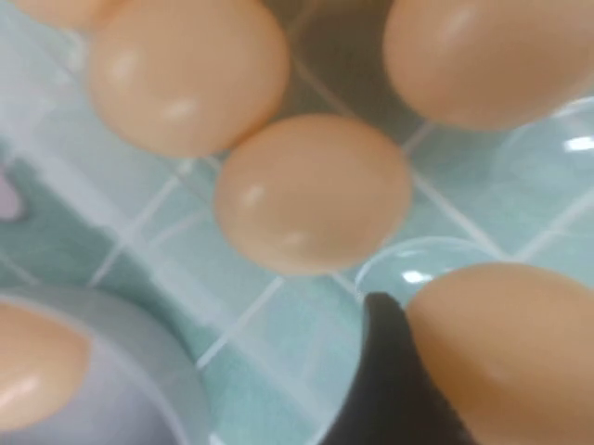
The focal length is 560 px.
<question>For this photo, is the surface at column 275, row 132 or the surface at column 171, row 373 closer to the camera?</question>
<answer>the surface at column 275, row 132</answer>
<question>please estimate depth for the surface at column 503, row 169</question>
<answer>15.5 centimeters</answer>
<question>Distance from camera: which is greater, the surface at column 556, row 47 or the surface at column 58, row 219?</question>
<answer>the surface at column 58, row 219</answer>
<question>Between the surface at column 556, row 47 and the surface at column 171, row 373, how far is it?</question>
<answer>13.3 centimeters</answer>
